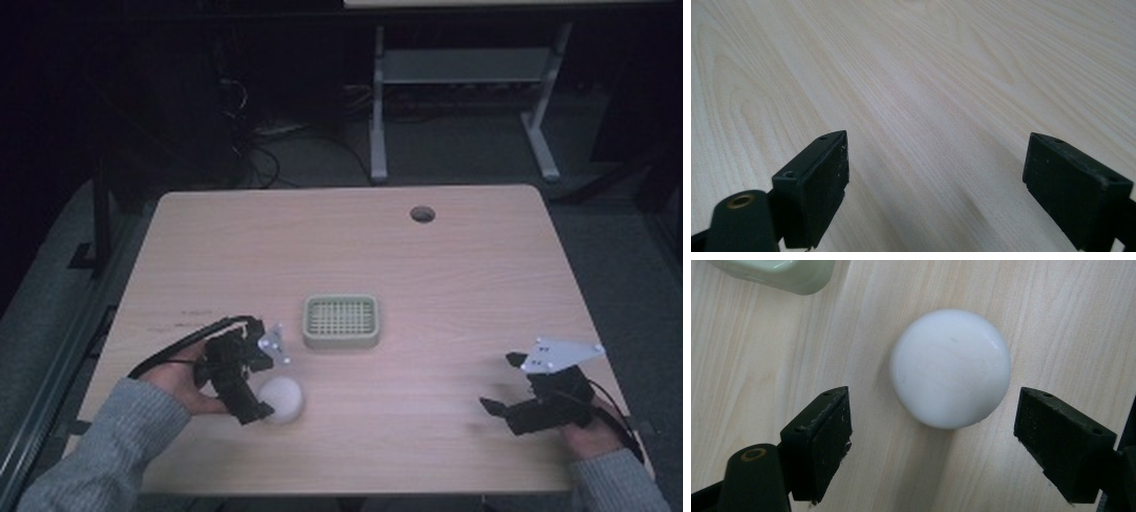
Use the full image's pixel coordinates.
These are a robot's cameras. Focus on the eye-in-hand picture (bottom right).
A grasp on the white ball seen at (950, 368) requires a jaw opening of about 6.1 centimetres.
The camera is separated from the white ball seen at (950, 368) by 11.5 centimetres.
